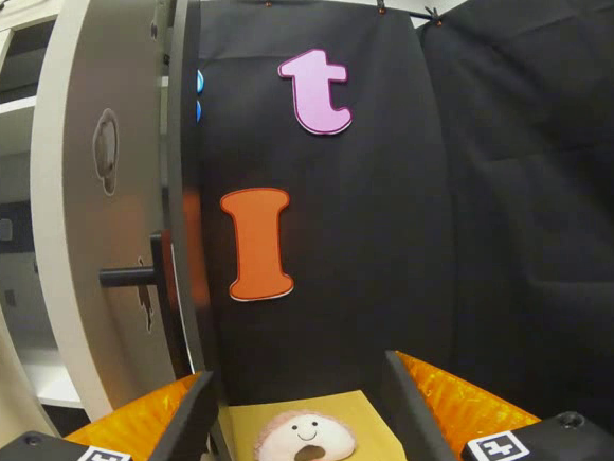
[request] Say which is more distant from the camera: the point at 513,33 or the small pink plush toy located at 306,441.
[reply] the point at 513,33
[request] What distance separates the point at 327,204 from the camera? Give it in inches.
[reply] 32.8 in
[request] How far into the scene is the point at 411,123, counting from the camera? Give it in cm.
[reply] 93.6 cm
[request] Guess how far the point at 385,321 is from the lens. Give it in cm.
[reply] 89.3 cm
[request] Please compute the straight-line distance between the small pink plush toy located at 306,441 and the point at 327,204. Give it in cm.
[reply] 60.5 cm
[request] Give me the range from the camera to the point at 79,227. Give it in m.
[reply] 0.121 m
